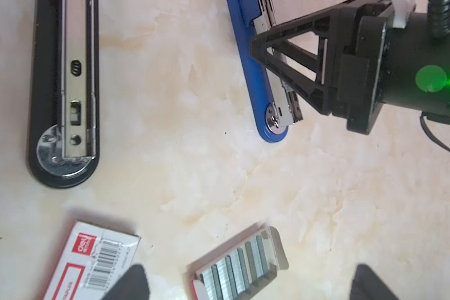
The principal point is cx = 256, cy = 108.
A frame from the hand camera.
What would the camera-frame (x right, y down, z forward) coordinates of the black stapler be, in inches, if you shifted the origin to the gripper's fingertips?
(-3.8, -3.1, 2.6)
